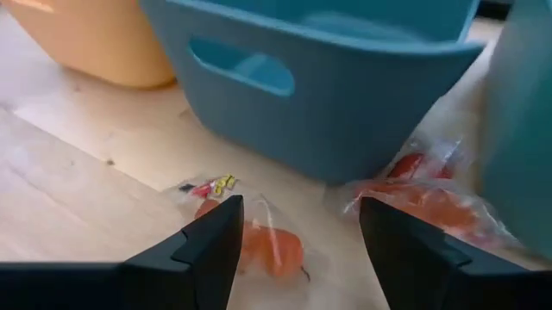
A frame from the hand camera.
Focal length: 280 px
Prompt: Calculate the tool-frame translation, excluding approach, that aligns the gripper with the light teal bin seen at x=315, y=77. I need it in inches.
Response: Right by 0.1 inches / up by 1.9 inches

